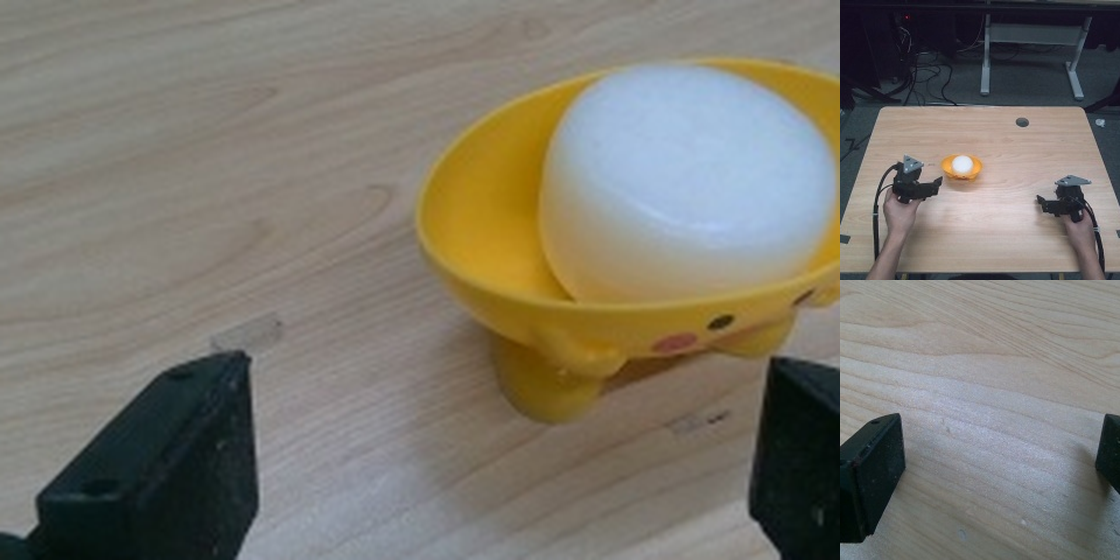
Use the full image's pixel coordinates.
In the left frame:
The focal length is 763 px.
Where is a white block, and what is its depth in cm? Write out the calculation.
Position in the image: (687, 176)
Endpoints: (544, 183), (838, 183)
Apparent span = 838 - 544 = 294 px
Real span ≈ 6.4 cm
Depth = focal length · real span / apparent span = 763 · 6.4 / 294 = 16.6 cm
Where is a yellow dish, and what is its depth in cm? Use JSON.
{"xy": [477, 239], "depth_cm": 18.6}
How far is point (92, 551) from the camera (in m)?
0.07
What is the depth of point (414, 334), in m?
0.22
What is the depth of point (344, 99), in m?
0.27
